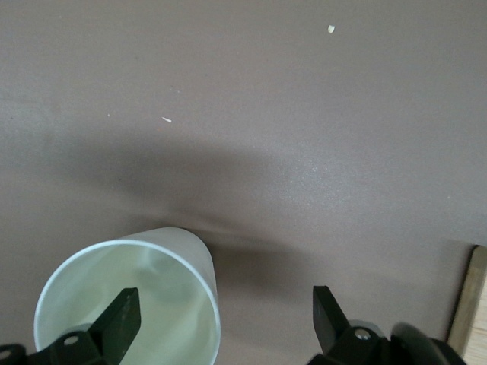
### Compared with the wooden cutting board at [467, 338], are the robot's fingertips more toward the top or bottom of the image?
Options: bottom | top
top

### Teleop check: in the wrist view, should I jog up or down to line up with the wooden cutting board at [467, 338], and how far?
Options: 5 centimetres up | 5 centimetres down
5 centimetres down

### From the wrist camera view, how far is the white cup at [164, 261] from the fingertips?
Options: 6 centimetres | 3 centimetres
6 centimetres

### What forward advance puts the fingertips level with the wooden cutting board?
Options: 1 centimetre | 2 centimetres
2 centimetres

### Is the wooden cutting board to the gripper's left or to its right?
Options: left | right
right

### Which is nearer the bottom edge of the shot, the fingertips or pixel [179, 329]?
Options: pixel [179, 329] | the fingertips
pixel [179, 329]

